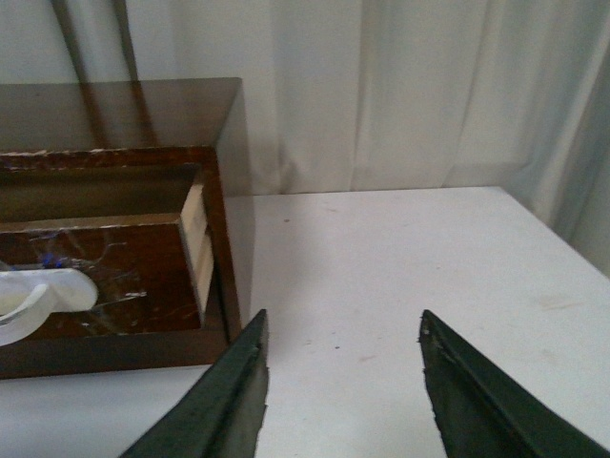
Q: What depth would a depth sensor at the camera report for the spot at (x=91, y=46)?
A: approximately 48.7 cm
Q: Seen from the camera, which is farther off, the spot at (x=580, y=127) or the spot at (x=579, y=417)?
A: the spot at (x=580, y=127)
Q: Which would the camera see as farther away: the spot at (x=470, y=184) or the spot at (x=296, y=124)?
A: the spot at (x=470, y=184)
Q: I'd like the distance from the camera to the spot at (x=344, y=137).
A: approximately 59.9 cm
Q: What depth does the camera see the spot at (x=448, y=105) at?
A: approximately 57.3 cm
Q: The spot at (x=580, y=127) from the spot at (x=448, y=105), distance?
A: approximately 21.2 cm
